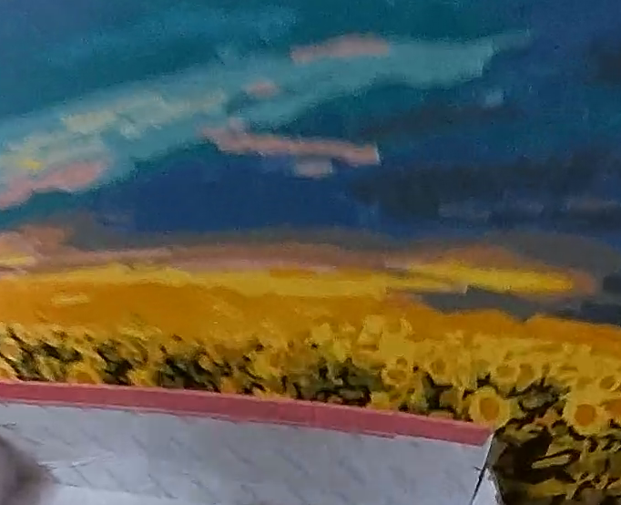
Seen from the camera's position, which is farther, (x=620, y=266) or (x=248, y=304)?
(x=248, y=304)

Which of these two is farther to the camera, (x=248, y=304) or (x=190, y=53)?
(x=248, y=304)

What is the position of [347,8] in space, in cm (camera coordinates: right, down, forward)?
(1.5, -9.0, 19.2)

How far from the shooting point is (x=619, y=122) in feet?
0.608

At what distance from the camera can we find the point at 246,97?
0.212 m

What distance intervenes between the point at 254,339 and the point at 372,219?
0.265 feet

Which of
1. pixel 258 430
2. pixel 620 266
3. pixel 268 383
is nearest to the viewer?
pixel 620 266

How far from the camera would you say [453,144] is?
204mm

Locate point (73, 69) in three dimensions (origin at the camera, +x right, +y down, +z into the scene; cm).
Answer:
(-9.7, -8.4, 21.7)

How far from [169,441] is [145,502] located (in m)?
0.057

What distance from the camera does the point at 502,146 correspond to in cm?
20.0

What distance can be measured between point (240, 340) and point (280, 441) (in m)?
0.050

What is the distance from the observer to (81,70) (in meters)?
0.217

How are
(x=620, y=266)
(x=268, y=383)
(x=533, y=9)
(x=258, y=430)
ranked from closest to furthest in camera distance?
1. (x=533, y=9)
2. (x=620, y=266)
3. (x=258, y=430)
4. (x=268, y=383)

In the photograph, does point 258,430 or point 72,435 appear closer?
point 258,430

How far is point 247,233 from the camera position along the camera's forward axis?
0.235 meters

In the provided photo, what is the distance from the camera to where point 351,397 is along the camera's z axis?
256 mm

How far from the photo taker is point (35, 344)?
28.3cm

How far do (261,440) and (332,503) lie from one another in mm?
60

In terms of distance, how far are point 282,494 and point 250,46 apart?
0.708 feet

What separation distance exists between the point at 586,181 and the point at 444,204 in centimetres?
5.8

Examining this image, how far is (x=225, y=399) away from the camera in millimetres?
230

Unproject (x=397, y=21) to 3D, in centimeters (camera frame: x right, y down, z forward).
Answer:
(3.3, -8.5, 19.0)
